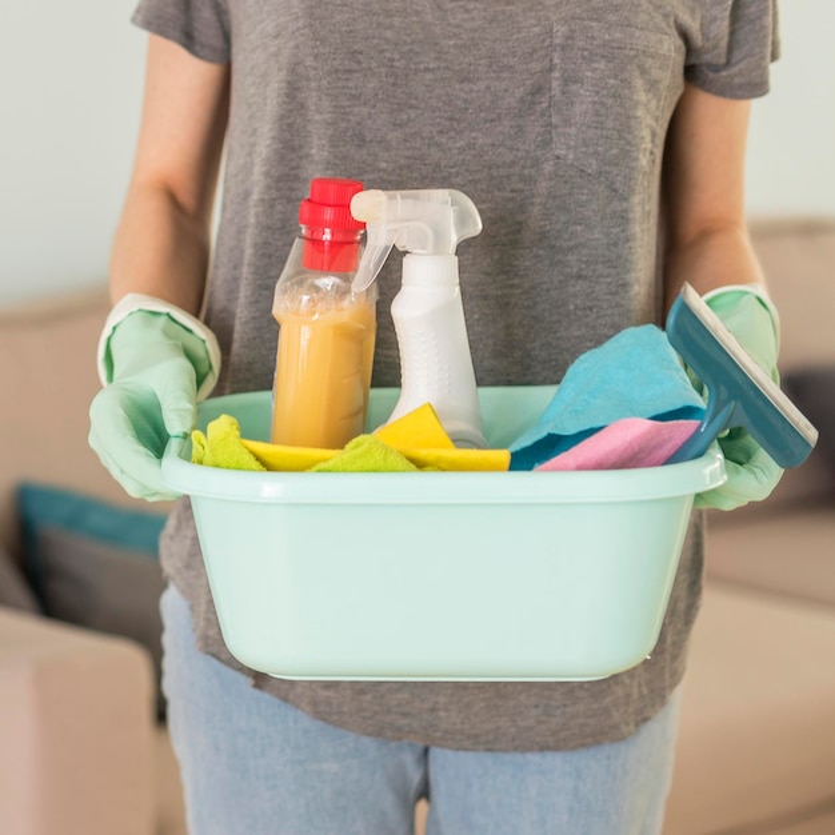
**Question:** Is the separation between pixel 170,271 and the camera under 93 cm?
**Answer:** no

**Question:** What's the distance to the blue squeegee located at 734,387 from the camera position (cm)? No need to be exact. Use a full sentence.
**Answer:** The blue squeegee located at 734,387 appears at a camera distance of 132 cm.

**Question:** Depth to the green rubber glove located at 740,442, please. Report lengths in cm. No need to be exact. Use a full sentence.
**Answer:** The green rubber glove located at 740,442 lies at roughly 148 cm from the camera.

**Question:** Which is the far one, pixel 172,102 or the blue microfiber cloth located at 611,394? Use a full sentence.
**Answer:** Comparing how far pixel 172,102 and the blue microfiber cloth located at 611,394 are from the camera, the farther is pixel 172,102.

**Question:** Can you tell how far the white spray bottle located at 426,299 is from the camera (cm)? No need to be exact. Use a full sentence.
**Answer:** The white spray bottle located at 426,299 appears at a camera distance of 146 cm.

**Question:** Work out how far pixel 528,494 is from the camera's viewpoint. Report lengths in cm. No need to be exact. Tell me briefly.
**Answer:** The z-distance from the camera to pixel 528,494 is 129 cm.

